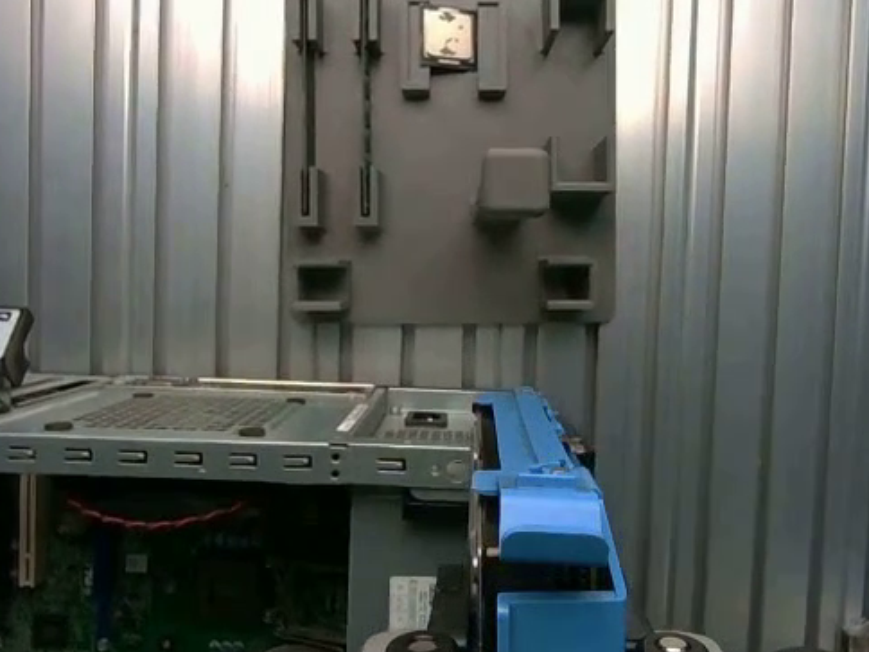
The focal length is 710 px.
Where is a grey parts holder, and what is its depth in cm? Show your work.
Location: (447, 142)
Edges: (284, 149), (613, 149)
Apparent size = 613 − 284 = 329 px
Physical size ≈ 20.2 cm
Depth = focal length × physical size ÷ apparent size = 710 × 20.2 ÷ 329 = 43.6 cm
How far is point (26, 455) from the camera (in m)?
0.281
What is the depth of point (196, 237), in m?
0.450
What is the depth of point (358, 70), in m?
0.442
